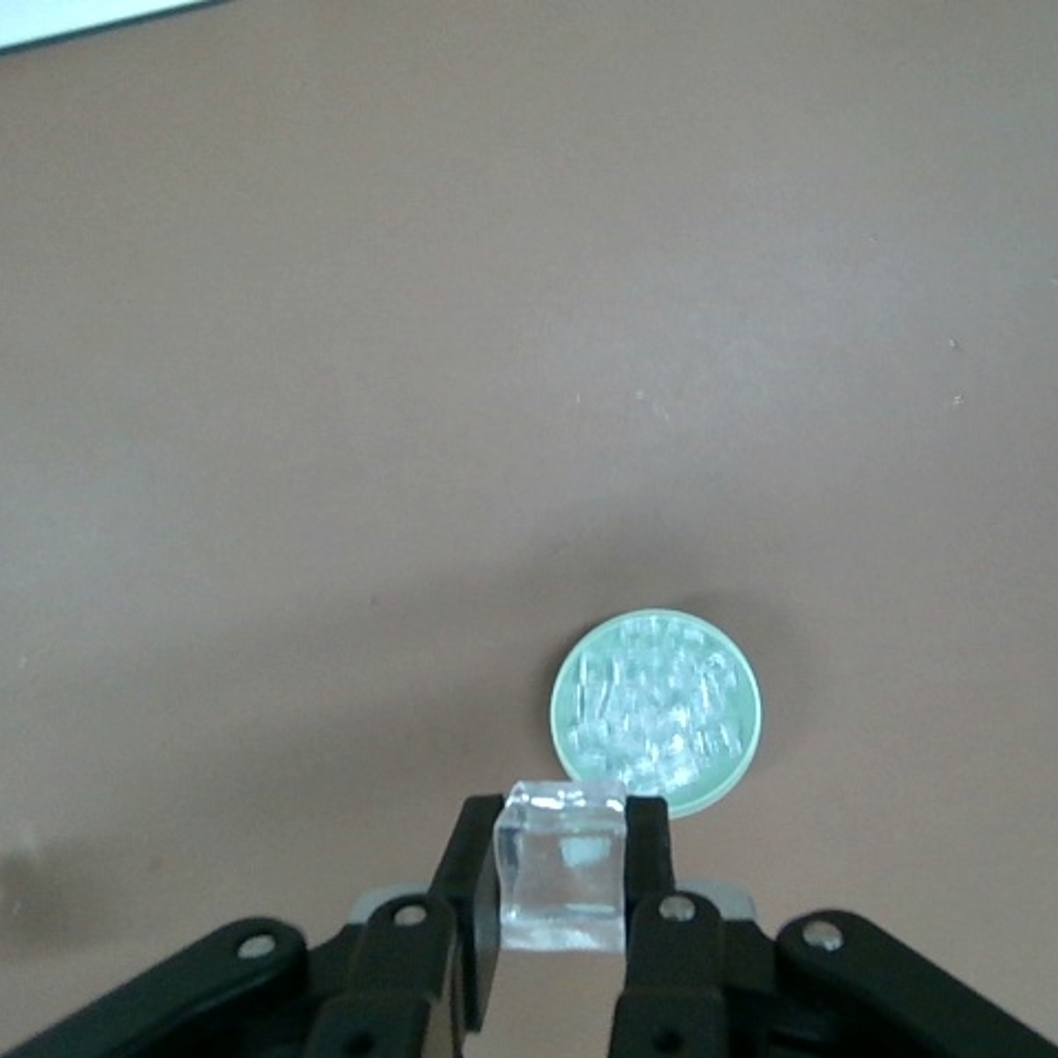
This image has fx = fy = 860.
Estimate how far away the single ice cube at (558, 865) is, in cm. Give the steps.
Physical size ≈ 2.9 cm
Endpoints: (557, 950), (560, 780)
Size in the image = √((560 − 557)² + (950 − 780)²) = 170 px
Distance from the camera = focal length × physical size / size in the image = 860 × 2.9 / 170 = 14.7 cm
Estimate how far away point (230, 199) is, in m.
0.559
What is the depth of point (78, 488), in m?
0.576
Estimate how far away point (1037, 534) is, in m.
0.581
